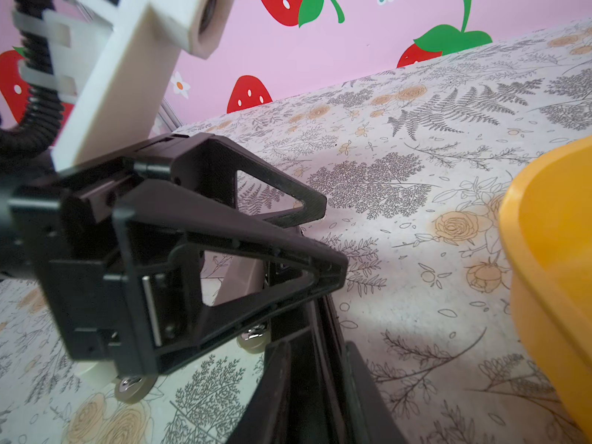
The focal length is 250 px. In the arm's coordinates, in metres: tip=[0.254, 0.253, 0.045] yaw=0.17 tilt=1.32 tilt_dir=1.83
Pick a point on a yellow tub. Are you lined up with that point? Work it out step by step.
Yellow tub: pixel (588, 218)
Going straight down, the gripper lands at: (318, 362)
Offset right in the image: about 0.132 m
Offset up in the image: about 0.051 m
Image right, in the arm's axes = (cos(yaw), sin(yaw)) = (cos(0.17), sin(0.17)) = (0.986, 0.169)
Image up, in the arm's axes = (-sin(yaw), cos(yaw)) = (-0.169, 0.986)
Move = offset right * image right + offset up * image up = 0.132 * (0.986, 0.169) + 0.051 * (-0.169, 0.986) = (0.122, 0.073) m
Goal = tip + move = (0.254, 0.253) + (0.122, 0.073) = (0.376, 0.326) m
Distance to move = sqrt(0.122^2 + 0.073^2) = 0.142 m
Lined up (within 0.02 m)? 0.142 >= 0.02, so no
